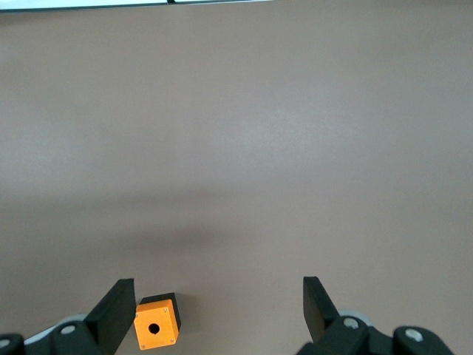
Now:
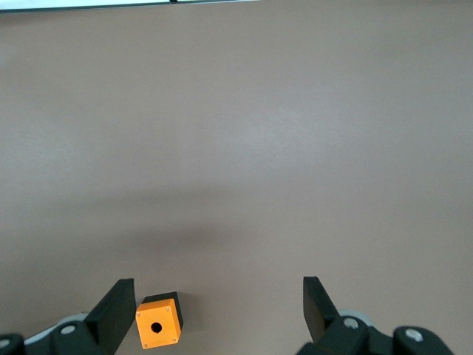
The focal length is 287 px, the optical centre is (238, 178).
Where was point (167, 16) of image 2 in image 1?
[165, 17]
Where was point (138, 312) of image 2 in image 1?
[136, 313]
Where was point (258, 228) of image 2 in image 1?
[256, 229]
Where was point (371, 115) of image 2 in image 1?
[368, 116]
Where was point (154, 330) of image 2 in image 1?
[152, 332]
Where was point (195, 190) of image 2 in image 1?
[193, 191]
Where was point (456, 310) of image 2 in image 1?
[452, 310]
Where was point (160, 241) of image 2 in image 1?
[158, 242]
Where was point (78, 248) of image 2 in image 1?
[75, 249]
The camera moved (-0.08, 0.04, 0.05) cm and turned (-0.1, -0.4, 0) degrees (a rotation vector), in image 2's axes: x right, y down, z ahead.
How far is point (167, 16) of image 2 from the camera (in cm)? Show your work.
In image 1: (165, 17)
Lens distortion: small
Without the rotation = (165, 17) rotated by (0.1, 0.4, 0) degrees = (167, 17)
Disparity in y = 17 - 16 = 1 px, too small to triangulate
Estimated depth ~ 57.5 cm
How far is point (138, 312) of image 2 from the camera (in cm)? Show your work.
In image 1: (136, 313)
Lens distortion: small
Without the rotation = (136, 313) rotated by (0.1, 0.4, 0) degrees = (138, 312)
Disparity in x = 138 - 138 = 0 px, too small to triangulate
Estimated depth ~ 55.9 cm
